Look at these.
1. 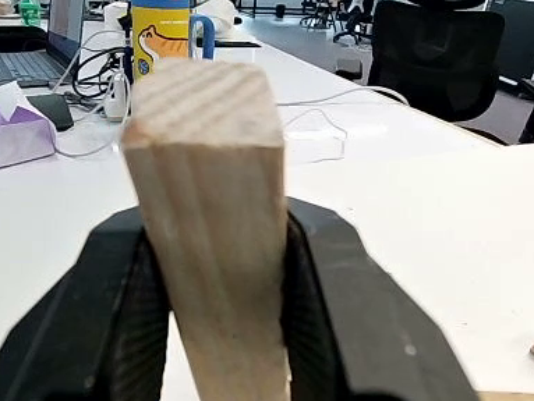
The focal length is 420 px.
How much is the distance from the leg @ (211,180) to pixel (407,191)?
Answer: Roughly 42.7 cm.
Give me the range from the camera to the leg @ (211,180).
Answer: Roughly 6.8 cm.
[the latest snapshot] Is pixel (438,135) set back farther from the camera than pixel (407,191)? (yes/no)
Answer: Yes.
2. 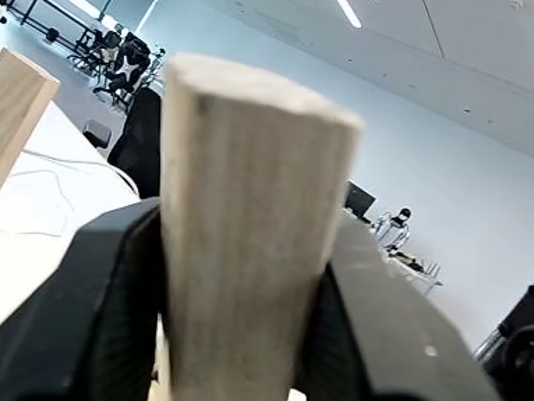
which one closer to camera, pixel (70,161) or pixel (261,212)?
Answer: Pixel (261,212).
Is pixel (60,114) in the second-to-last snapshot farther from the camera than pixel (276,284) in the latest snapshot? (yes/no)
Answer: Yes.
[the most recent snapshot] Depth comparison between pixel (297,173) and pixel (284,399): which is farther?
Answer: Pixel (284,399).
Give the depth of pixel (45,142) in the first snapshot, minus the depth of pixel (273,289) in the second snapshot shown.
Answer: 37.0 cm.
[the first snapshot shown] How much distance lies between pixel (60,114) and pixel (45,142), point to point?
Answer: Roughly 7.9 cm.
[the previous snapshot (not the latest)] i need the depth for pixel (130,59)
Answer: Roughly 59.5 cm.
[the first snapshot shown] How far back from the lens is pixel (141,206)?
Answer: Roughly 6.9 cm.
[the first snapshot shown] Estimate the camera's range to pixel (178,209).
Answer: Roughly 6.9 cm.
